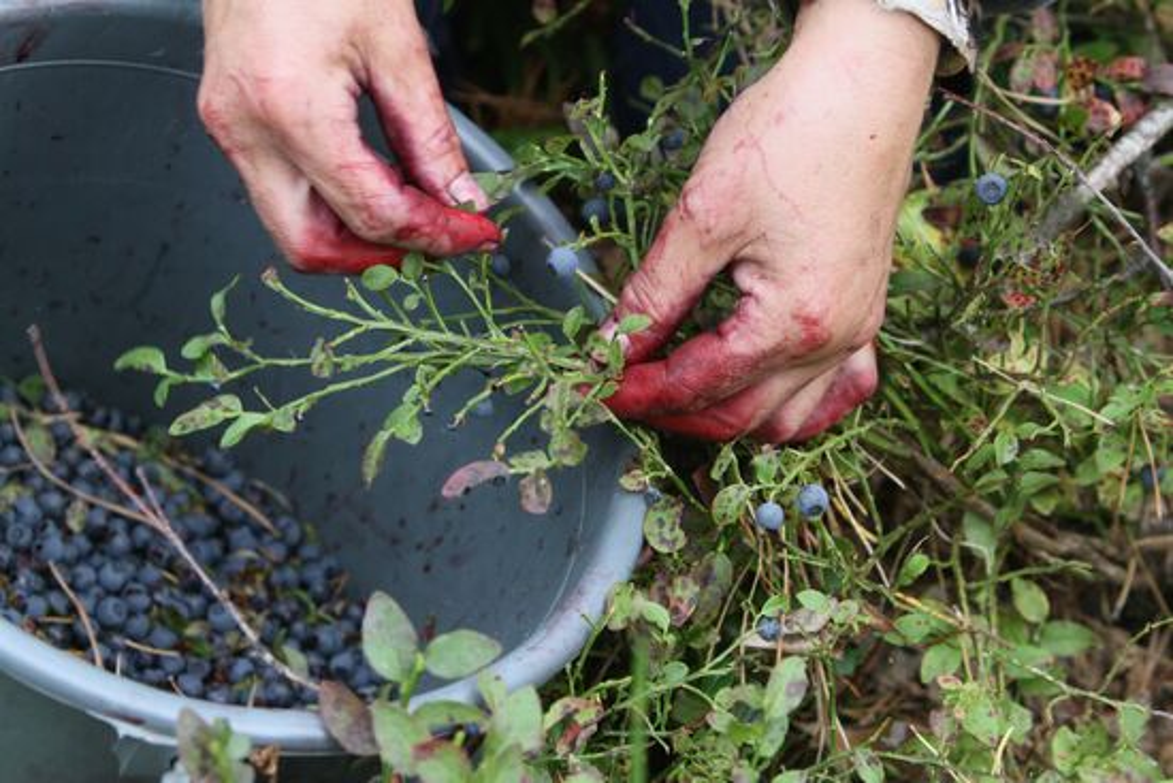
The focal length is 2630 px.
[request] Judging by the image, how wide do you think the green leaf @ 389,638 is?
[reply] 13 mm
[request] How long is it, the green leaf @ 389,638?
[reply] 23 mm
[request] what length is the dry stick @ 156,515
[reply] 145 mm
